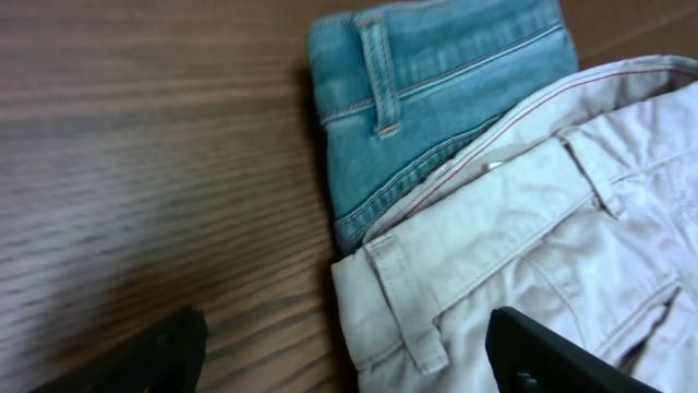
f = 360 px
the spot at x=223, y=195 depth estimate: 143 millimetres
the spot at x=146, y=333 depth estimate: 73 millimetres
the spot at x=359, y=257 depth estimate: 137 millimetres
